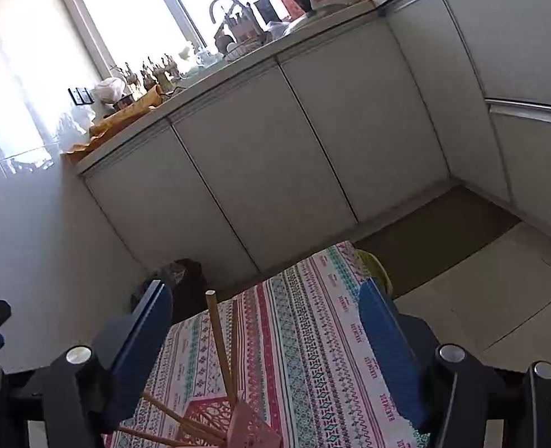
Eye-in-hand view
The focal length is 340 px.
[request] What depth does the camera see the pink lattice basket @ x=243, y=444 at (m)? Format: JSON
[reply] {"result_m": 0.296}
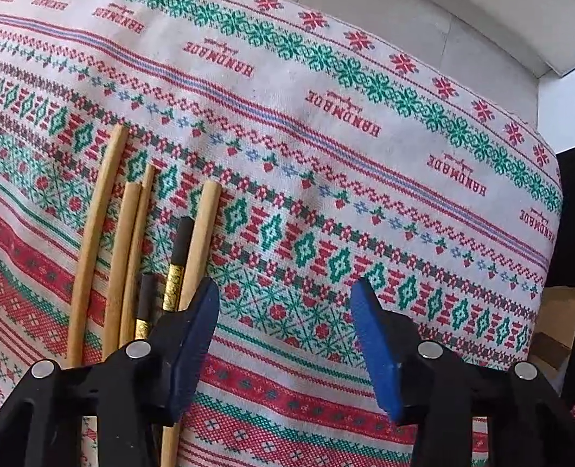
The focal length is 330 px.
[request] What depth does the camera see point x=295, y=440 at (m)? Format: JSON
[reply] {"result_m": 0.140}
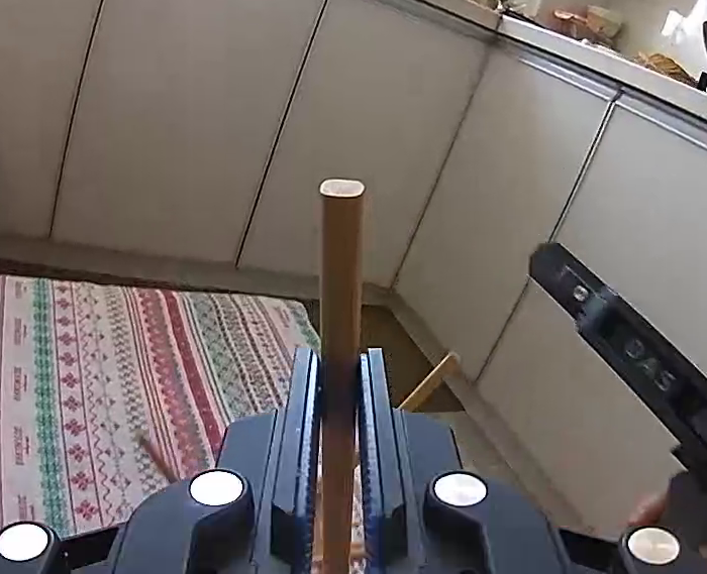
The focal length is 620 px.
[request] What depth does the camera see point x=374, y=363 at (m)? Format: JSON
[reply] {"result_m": 0.118}
